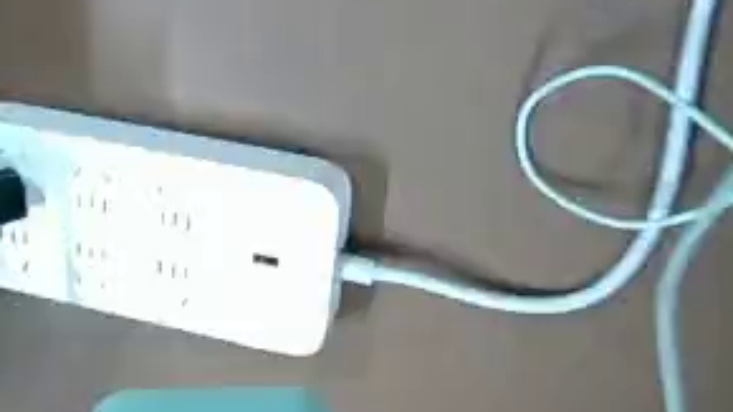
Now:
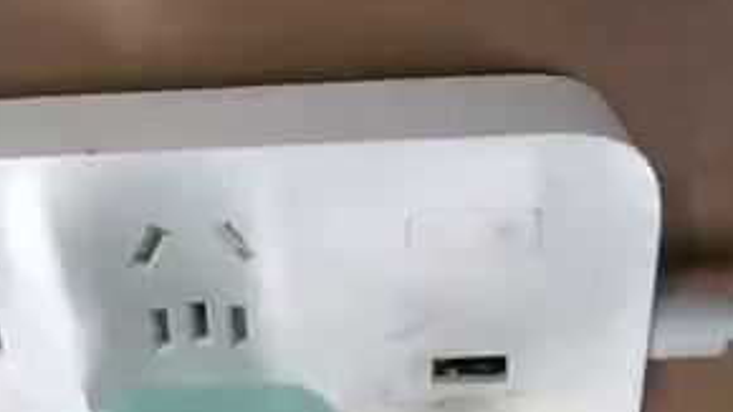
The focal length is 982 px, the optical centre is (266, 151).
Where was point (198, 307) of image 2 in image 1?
[175, 214]
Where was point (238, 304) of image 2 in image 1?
[189, 216]
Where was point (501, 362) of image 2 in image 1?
[276, 260]
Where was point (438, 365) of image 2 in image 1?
[255, 256]
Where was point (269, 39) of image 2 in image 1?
[229, 123]
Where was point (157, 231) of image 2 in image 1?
[166, 183]
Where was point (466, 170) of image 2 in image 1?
[271, 187]
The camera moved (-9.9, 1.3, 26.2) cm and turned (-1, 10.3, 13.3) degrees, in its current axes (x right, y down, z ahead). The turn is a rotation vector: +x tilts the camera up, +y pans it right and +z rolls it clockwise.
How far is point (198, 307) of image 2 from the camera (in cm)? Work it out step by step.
Same point in image 1: (175, 214)
Lens distortion: small
With the camera's turn undone = (175, 214) rotated by (1, -10.3, -13.3) degrees = (10, 239)
Disparity in x = 10 - 198 = -188 px
Pixels from centre = 10 - 266 = -256 px
Depth = (focal length * move right - pixels from centre * move ahead) / disparity = (982 * (-9.9) - (-256) * 26.2) / (-188) = (-9721.8 - (-6707.2)) / (-188) = -3014.6 / (-188) = 16.0 cm
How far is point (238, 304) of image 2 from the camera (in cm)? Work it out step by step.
Same point in image 1: (189, 216)
Lens distortion: small
With the camera's turn undone = (189, 216) rotated by (1, -10.3, -13.3) degrees = (24, 238)
Disparity in x = 24 - 238 = -214 px
Pixels from centre = 24 - 266 = -242 px
Depth = (focal length * move right - pixels from centre * move ahead) / disparity = (982 * (-9.9) - (-242) * 26.2) / (-214) = (-9721.8 - (-6340.4)) / (-214) = -3381.4 / (-214) = 15.8 cm
